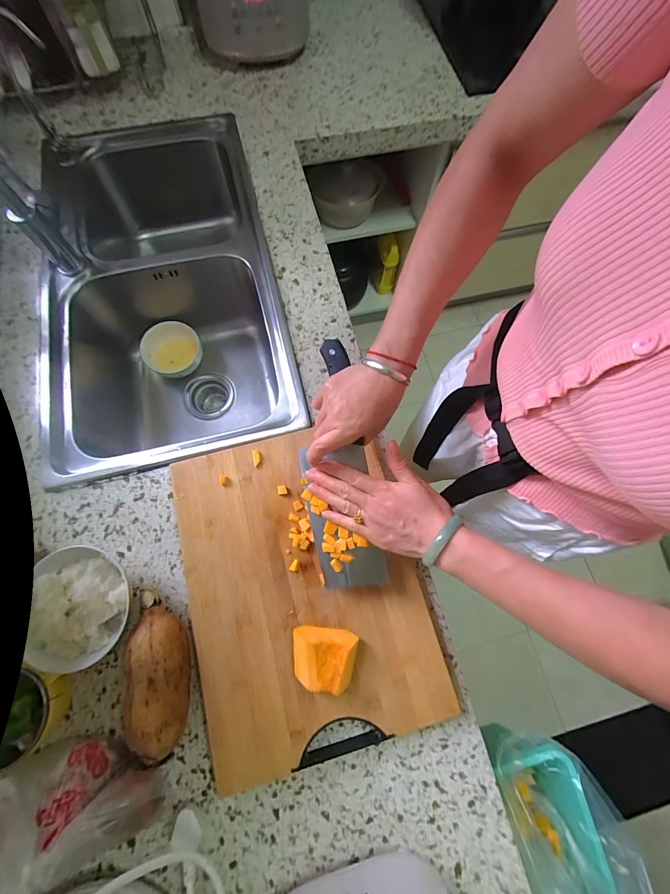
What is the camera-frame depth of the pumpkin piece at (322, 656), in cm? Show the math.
Opposite edges: (327, 627), (327, 694)
Real size across the line of sight ≈ 8.1 cm
Size in the image = 694 − 627 = 67 px
Focal length ≈ 340 px
Distance = focal length × real size / size in the image = 340 × 8.1 / 67 = 41.1 cm
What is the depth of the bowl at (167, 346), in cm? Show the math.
Opposite edges: (139, 349), (202, 349)
Real size across the line of sight ≈ 13.8 cm
Size in the image = 202 − 139 = 63 px
Distance = focal length × real size / size in the image = 340 × 13.8 / 63 = 74.5 cm
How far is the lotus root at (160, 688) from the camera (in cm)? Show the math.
Opposite edges: (155, 594), (151, 764)
Real size across the line of sight ≈ 20.5 cm
Size in the image = √((155 − 151)² + (764 − 594)²) = 170 px
Distance = focal length × real size / size in the image = 340 × 20.5 / 170 = 41.0 cm
